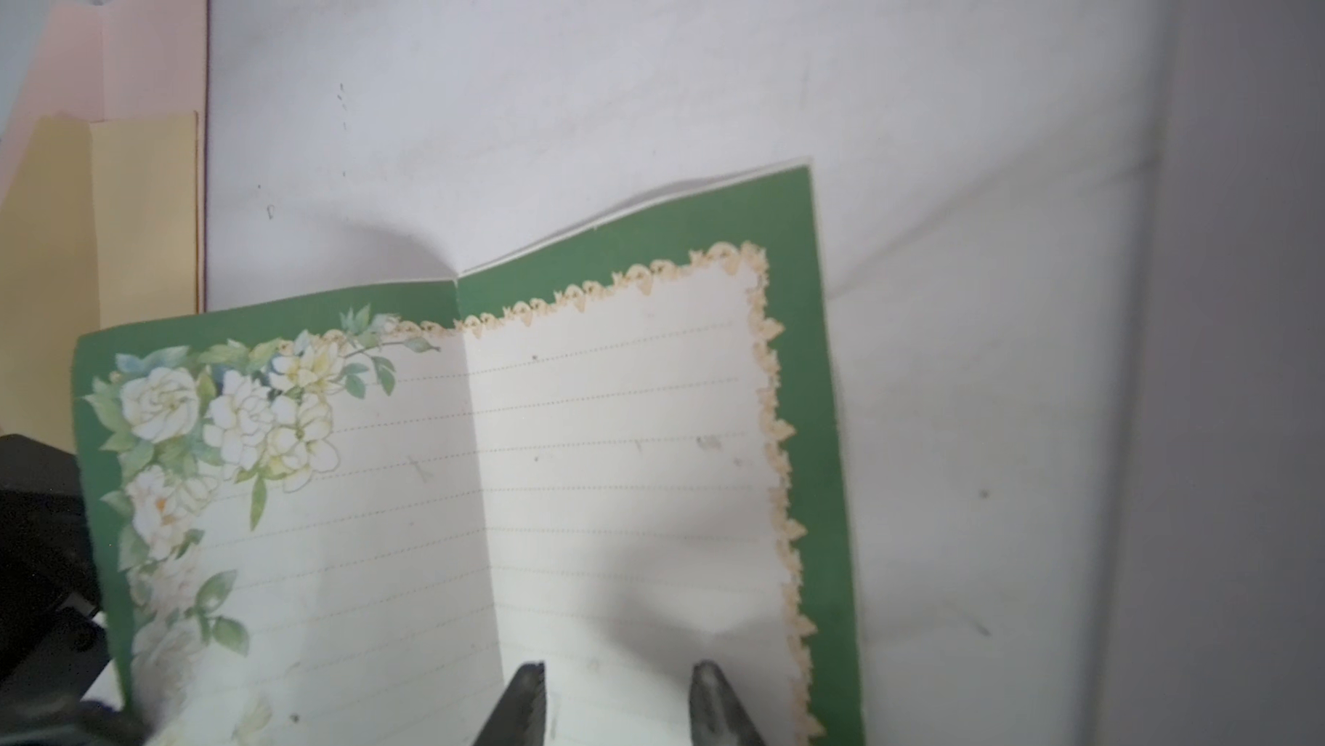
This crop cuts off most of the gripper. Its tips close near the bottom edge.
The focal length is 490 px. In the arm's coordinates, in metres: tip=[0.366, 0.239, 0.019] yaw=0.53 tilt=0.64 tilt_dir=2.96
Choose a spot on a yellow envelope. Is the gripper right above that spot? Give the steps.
Yellow envelope: at (70, 226)
Spot straight below the gripper: (639, 674)
Error right in the image ≈ -0.299 m
Error up in the image ≈ 0.124 m
Image right, in the arm's axes = (cos(yaw), sin(yaw)) = (cos(0.53), sin(0.53)) = (0.863, 0.506)
Image up, in the arm's axes = (-sin(yaw), cos(yaw)) = (-0.506, 0.863)
Move = error right · image right + error up · image up = -0.299 · (0.863, 0.506) + 0.124 · (-0.506, 0.863) = (-0.321, -0.044) m
Target = tip + move = (0.366, 0.239) + (-0.321, -0.044) = (0.045, 0.195) m
Distance to move = √((-0.321)² + (-0.044)²) = 0.324 m
Lined up (within 0.02 m)? 0.324 ≥ 0.02, so no
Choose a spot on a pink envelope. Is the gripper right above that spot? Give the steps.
Pink envelope: at (153, 69)
Spot straight below the gripper: (639, 674)
Error right in the image ≈ -0.225 m
Error up in the image ≈ 0.176 m
Image right, in the arm's axes = (cos(yaw), sin(yaw)) = (cos(0.53), sin(0.53)) = (0.863, 0.506)
Image up, in the arm's axes = (-sin(yaw), cos(yaw)) = (-0.506, 0.863)
Move = error right · image right + error up · image up = -0.225 · (0.863, 0.506) + 0.176 · (-0.506, 0.863) = (-0.283, 0.038) m
Target = tip + move = (0.366, 0.239) + (-0.283, 0.038) = (0.083, 0.277) m
Distance to move = √((-0.283)² + 0.038²) = 0.286 m
Lined up (within 0.02 m)? 0.286 ≥ 0.02, so no
